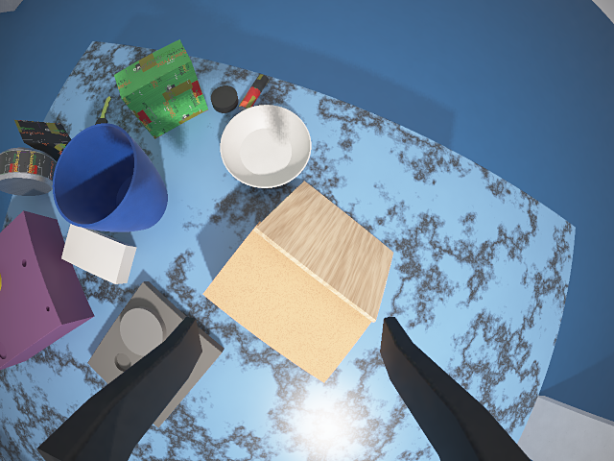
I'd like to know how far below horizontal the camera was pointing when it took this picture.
80 degrees.
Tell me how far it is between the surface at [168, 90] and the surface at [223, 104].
7.4 cm.
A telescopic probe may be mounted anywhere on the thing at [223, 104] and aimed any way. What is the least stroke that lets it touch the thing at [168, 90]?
0.6 cm.
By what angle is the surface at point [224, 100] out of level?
0 degrees.
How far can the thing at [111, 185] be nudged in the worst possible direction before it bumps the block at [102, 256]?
1.2 cm.
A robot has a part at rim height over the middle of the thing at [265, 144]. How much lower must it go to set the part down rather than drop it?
2.0 cm.
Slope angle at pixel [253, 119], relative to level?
45 degrees.
